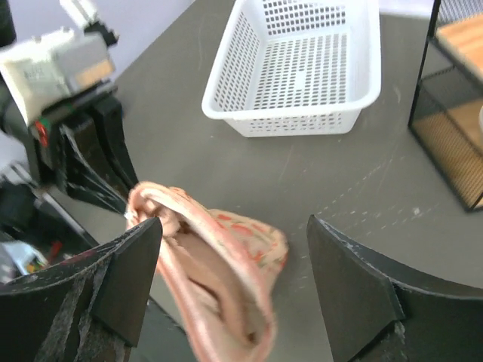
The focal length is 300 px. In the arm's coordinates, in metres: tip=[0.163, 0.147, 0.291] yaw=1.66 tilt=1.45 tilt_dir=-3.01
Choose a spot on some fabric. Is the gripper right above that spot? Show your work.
Fabric: pixel (227, 271)
Where the gripper would land: (306, 312)
Offset right in the picture: about -0.029 m
Offset up in the picture: about -0.002 m
Picture right, in the arm's axes = (cos(yaw), sin(yaw)) = (cos(1.66), sin(1.66)) = (-0.089, 0.996)
Picture up, in the arm's axes = (-sin(yaw), cos(yaw)) = (-0.996, -0.089)
Move = offset right * picture right + offset up * picture up = -0.029 * (-0.089, 0.996) + (-0.002) * (-0.996, -0.089) = (0.005, -0.029) m
New position = tip + move = (0.163, 0.147) + (0.005, -0.029) = (0.168, 0.118) m
Distance to move = sqrt(0.005^2 + (-0.029)^2) = 0.029 m
Lined up (within 0.02 m)? 0.029 >= 0.02, so no
